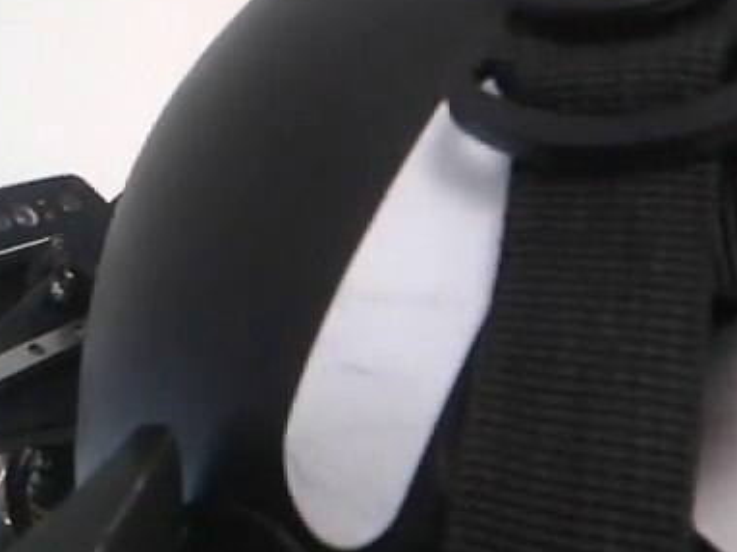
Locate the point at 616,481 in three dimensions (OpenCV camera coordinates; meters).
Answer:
(0.019, 0.016, 0.076)

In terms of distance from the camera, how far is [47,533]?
89mm

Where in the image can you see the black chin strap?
[585,396]

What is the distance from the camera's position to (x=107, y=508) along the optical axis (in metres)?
0.09

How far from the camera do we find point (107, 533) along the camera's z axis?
89 mm

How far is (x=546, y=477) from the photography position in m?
0.08

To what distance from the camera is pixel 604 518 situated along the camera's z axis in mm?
75

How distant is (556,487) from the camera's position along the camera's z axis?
77 mm

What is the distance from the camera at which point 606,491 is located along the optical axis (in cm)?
7.6

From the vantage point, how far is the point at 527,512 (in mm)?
78
